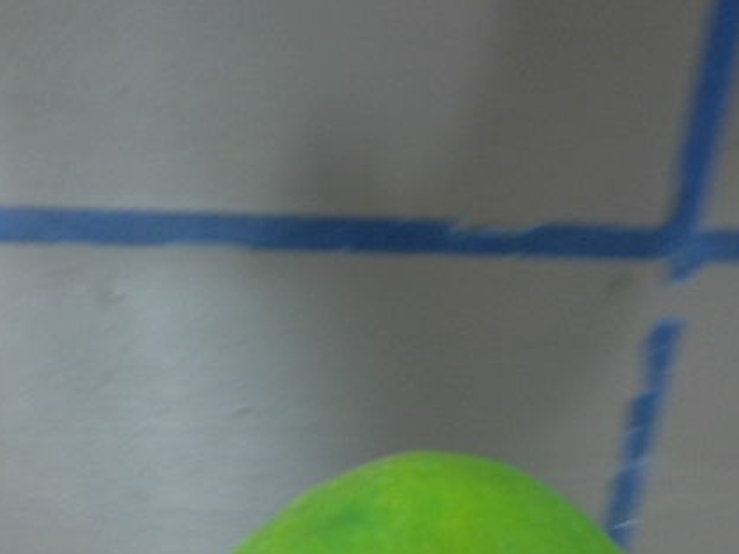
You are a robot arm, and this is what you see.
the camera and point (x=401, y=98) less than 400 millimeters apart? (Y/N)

Y

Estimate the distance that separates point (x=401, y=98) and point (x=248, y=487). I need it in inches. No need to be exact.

5 inches

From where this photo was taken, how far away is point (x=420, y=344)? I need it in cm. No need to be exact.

23 centimeters

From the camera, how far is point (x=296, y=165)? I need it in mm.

208 millimeters

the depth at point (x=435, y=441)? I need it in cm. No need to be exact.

24 centimeters

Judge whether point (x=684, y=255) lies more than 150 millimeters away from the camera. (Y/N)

Y

